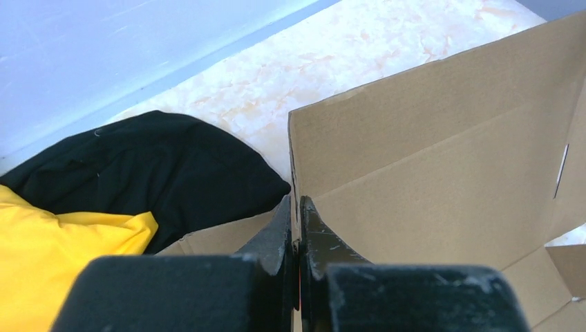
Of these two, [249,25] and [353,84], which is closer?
[353,84]

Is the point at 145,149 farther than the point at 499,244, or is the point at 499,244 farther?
the point at 145,149

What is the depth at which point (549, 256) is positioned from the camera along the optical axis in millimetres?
319

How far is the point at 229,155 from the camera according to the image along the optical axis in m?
0.341

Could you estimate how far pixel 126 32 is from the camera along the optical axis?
34.5 cm

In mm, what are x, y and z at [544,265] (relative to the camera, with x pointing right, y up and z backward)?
(263, -106, -315)

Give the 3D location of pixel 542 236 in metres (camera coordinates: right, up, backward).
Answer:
(0.259, -0.075, -0.313)

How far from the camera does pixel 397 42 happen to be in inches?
17.73

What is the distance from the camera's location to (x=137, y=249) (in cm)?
26.5

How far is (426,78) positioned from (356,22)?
362 millimetres

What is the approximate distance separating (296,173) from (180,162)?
23.0cm

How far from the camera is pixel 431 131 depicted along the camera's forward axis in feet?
0.586

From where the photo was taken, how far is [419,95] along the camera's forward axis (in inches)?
6.13

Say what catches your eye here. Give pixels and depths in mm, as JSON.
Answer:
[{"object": "cardboard", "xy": [428, 159], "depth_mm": 192}, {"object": "black cloth", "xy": [152, 173], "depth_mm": 321}]

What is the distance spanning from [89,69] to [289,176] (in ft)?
0.881

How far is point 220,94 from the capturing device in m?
0.391

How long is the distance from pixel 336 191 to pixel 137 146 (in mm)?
253
